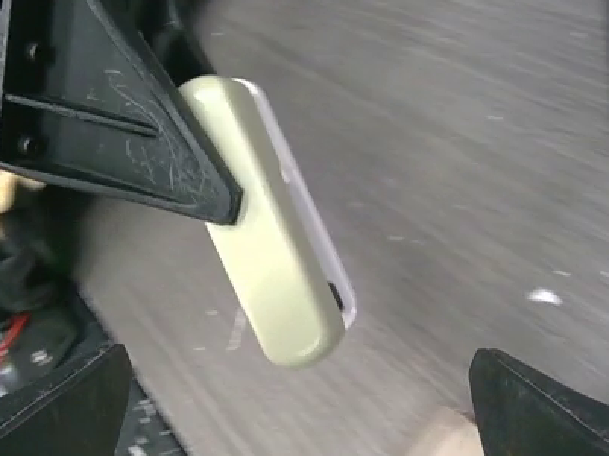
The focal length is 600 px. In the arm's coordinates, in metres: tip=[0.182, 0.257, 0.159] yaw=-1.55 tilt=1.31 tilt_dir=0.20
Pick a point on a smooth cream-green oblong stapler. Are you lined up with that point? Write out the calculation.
Smooth cream-green oblong stapler: pixel (292, 286)
Spot straight below the gripper: (481, 433)
Gap right in the image ≈ -0.023 m
Gap up in the image ≈ 0.036 m
Image right, in the arm's axes = (cos(yaw), sin(yaw)) = (cos(-1.55), sin(-1.55)) = (0.021, -1.000)
Image up, in the arm's axes = (-sin(yaw), cos(yaw)) = (1.000, 0.021)
Move = gap right × image right + gap up × image up = -0.023 × (0.021, -1.000) + 0.036 × (1.000, 0.021) = (0.036, 0.024) m
Target = tip + move = (0.182, 0.257) + (0.036, 0.024) = (0.218, 0.281) m
Length of the move = √(0.036² + 0.024²) = 0.043 m
Lined up (within 0.02 m)? 0.043 ≥ 0.02, so no
